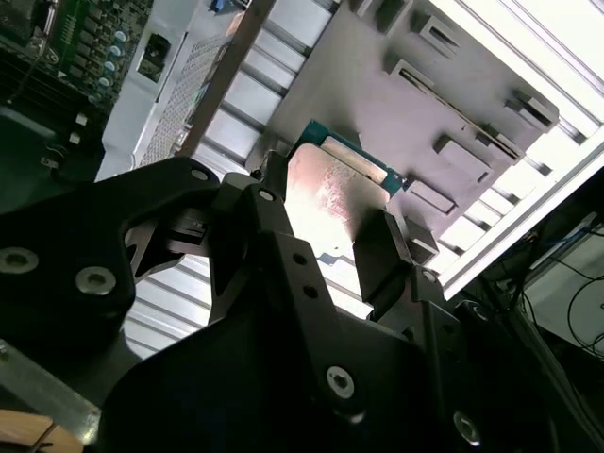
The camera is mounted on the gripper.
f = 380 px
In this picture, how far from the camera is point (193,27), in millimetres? 166 mm
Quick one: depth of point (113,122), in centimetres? 18 cm
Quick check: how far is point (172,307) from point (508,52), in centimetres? 45 cm
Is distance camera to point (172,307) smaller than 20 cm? no
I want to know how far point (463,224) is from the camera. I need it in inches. 16 in
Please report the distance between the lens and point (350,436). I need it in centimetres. 6 cm
